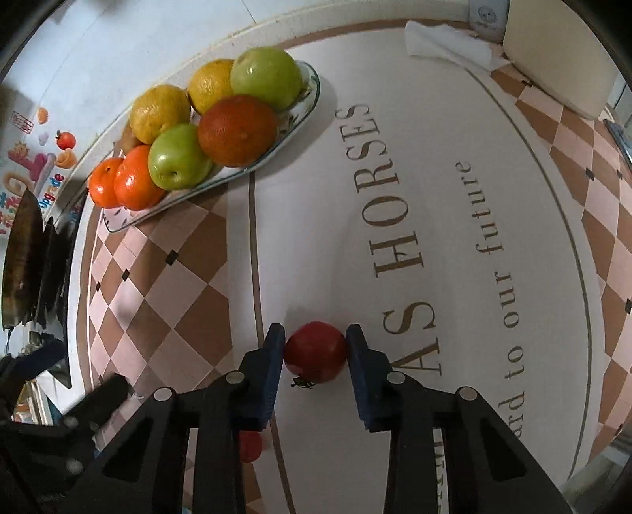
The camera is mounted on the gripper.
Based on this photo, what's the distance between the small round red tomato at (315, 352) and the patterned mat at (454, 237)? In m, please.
0.100 metres
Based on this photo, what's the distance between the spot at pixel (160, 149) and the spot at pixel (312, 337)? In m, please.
0.166 metres
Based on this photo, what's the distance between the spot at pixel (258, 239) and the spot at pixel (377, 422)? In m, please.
0.132 metres
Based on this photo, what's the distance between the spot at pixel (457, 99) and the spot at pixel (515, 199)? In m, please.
0.102 metres
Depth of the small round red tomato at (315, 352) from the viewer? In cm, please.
10.9 centimetres
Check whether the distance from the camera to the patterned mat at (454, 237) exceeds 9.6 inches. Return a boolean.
false
